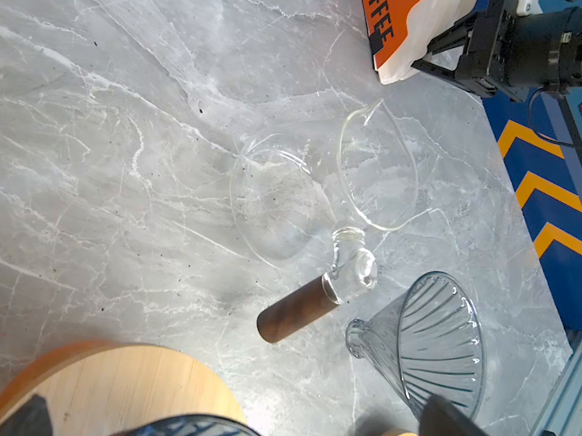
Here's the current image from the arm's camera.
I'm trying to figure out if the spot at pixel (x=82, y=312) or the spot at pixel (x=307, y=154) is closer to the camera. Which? The spot at pixel (x=82, y=312)
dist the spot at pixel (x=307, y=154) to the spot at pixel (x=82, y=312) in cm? Around 23.2cm
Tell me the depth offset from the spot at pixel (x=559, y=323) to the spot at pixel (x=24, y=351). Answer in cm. Around -43.6cm
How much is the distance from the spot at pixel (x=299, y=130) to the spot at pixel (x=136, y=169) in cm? Around 16.5cm
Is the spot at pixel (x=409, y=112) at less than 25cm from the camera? Nope
